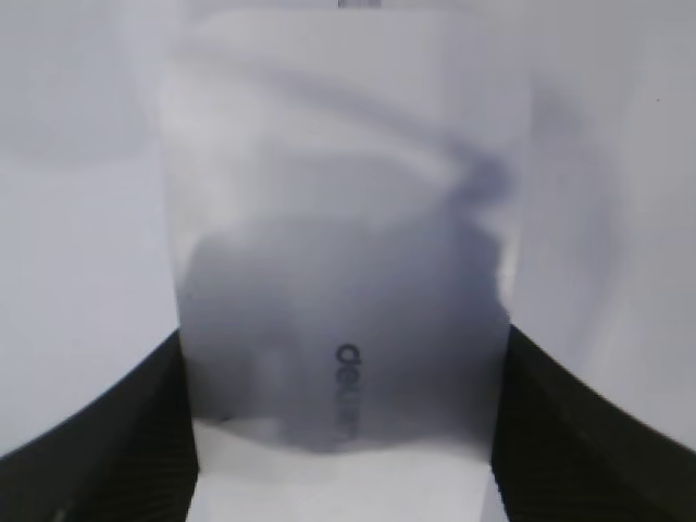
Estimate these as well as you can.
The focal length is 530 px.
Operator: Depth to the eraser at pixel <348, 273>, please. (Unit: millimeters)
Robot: About 93 millimeters.
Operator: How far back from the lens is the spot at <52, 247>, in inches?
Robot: Estimated at 10.5 inches.
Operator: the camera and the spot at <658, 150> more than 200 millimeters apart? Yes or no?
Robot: yes
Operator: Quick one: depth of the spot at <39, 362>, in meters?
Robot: Roughly 0.264 meters from the viewpoint.
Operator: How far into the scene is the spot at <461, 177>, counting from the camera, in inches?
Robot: The depth is 3.5 inches.
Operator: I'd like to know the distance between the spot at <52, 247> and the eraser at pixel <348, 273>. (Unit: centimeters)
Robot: Looks like 22.7 centimeters.
